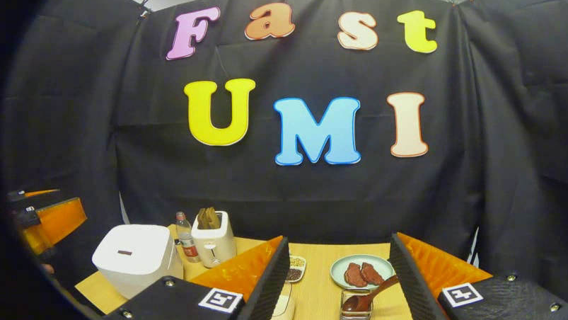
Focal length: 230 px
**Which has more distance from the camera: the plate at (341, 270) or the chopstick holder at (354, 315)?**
plate

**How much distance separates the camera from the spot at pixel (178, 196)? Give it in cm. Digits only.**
96.1

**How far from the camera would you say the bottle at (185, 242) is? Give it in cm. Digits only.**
64.9

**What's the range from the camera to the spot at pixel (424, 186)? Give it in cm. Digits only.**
78.8

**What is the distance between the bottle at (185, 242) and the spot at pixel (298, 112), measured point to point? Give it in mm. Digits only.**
676

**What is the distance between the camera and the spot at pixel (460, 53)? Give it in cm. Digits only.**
68.3

